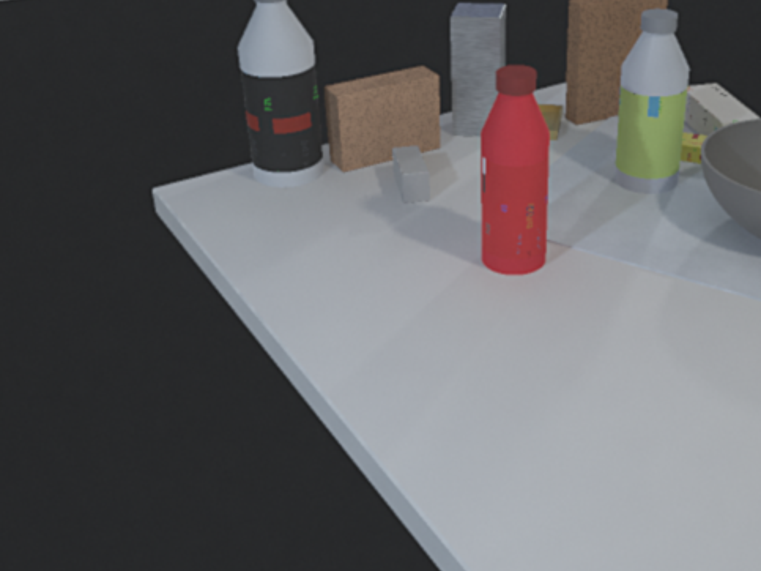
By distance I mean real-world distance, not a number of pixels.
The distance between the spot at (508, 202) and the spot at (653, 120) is 0.189 m.
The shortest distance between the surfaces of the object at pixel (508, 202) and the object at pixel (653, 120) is 0.134 m.
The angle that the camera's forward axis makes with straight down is 58°.
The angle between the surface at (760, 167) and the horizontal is 51°.
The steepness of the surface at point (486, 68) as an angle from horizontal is 90°.
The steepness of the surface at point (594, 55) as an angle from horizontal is 90°.
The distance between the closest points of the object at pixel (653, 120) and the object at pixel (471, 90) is 0.141 m.
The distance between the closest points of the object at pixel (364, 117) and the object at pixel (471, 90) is 0.026 m.
